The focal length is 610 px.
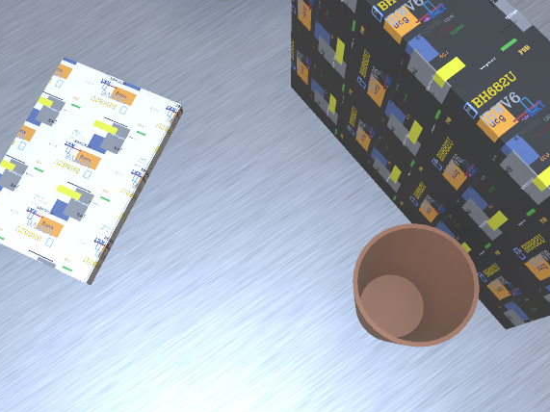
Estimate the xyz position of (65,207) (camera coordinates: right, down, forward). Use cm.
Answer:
(-17.4, 0.1, 50.3)

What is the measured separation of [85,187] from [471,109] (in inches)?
12.71

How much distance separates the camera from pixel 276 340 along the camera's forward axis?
18.82 inches

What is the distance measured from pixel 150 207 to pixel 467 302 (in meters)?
0.27

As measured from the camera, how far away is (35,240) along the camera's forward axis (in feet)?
1.62

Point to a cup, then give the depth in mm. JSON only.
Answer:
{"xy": [414, 286], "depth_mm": 484}

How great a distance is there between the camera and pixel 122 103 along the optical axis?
1.742 feet

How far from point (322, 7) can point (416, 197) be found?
0.517ft

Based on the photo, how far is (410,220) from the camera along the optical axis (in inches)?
19.77

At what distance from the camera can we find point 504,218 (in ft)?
1.20

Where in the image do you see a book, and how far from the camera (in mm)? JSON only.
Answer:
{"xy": [75, 169], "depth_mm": 513}

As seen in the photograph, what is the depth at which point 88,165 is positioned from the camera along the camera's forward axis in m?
0.51

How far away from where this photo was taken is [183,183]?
0.52 meters

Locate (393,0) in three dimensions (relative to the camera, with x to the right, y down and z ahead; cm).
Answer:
(6.6, -11.4, 34.3)

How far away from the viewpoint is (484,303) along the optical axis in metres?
0.48
